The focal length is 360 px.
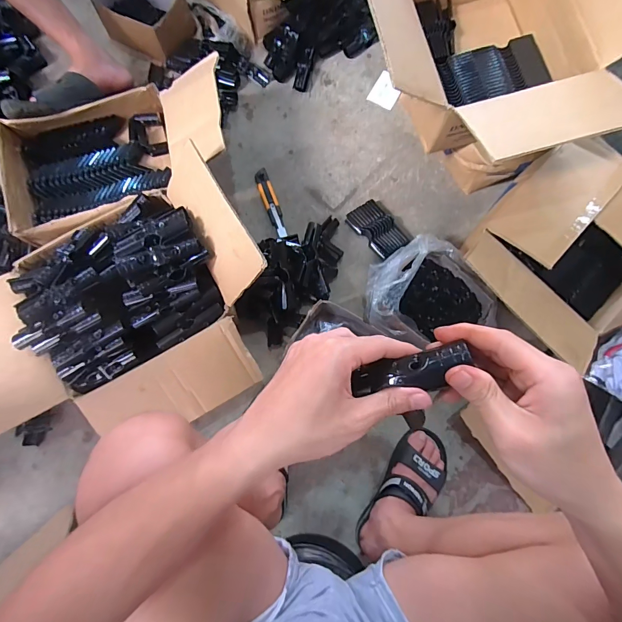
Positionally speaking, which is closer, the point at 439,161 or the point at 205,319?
the point at 205,319

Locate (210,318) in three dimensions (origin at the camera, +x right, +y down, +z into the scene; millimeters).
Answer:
(-182, 13, 643)

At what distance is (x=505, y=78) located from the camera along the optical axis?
2.282 feet

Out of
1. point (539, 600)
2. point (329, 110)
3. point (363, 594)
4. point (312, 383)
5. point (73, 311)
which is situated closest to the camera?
point (312, 383)

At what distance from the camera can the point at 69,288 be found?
588 mm

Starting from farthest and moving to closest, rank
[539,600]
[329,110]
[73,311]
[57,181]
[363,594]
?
[329,110] > [57,181] > [73,311] > [363,594] > [539,600]

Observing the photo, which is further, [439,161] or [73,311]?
[439,161]

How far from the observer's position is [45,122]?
0.759 meters

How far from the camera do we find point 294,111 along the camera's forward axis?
0.883 meters

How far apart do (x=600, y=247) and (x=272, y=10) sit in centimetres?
89.9

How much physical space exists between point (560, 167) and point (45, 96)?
40.05 inches

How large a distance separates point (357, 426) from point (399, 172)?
2.418 feet

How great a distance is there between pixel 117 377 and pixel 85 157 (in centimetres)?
50.5

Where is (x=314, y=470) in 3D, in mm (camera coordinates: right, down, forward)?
(8, 324, 720)

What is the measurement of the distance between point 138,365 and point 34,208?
0.426m

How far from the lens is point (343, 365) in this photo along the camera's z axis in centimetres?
25.6

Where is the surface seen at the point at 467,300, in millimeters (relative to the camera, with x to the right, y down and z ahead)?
(325, -22, 740)

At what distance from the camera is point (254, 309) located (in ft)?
2.338

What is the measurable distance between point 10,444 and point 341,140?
3.187 feet

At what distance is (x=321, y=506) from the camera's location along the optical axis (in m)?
0.699

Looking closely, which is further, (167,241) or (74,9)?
(74,9)

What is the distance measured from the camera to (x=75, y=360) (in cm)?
60.0

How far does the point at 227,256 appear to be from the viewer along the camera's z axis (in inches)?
24.05
